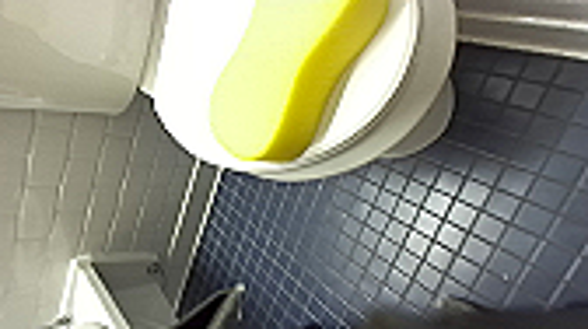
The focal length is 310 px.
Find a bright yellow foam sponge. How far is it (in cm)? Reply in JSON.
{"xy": [306, 36], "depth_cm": 27.4}
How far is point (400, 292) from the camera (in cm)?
71.1
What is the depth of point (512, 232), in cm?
58.1
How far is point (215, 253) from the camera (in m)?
1.161
